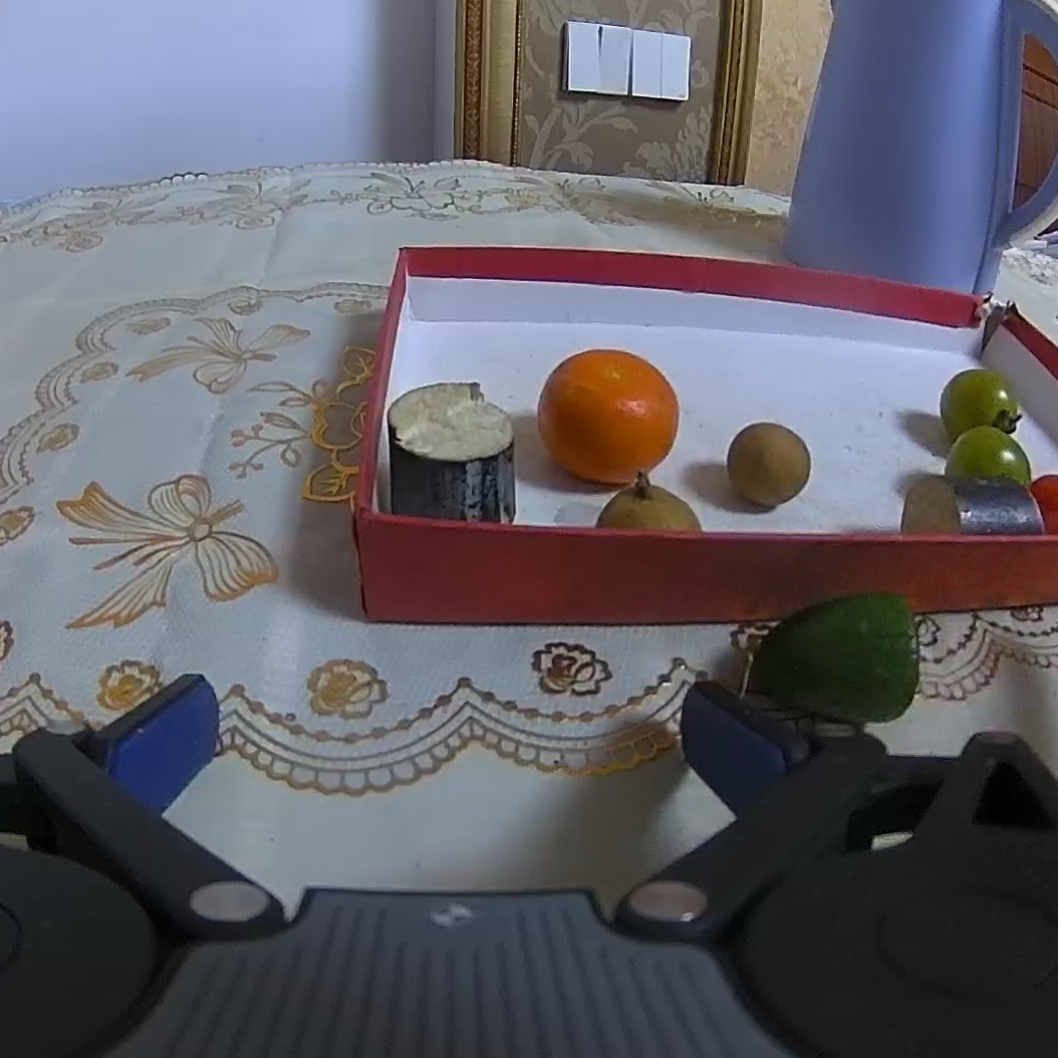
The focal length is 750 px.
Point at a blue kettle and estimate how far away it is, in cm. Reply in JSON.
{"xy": [909, 155], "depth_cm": 34.1}
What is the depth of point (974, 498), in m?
0.174
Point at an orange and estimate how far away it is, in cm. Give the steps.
Position in the image: (608, 413)
Opposite edges: (539, 402), (675, 430)
Apparent span = sqrt((675 - 539)**2 + (430 - 402)**2) = 139 px
Actual span ~ 4.1 cm
Depth = focal length * actual span / apparent span = 750 * 4.1 / 139 = 22.1 cm
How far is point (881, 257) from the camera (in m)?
0.379
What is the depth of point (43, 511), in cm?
21.2
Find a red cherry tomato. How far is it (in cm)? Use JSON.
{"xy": [1054, 494], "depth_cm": 19.8}
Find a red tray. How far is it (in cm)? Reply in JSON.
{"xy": [842, 358], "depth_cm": 30.8}
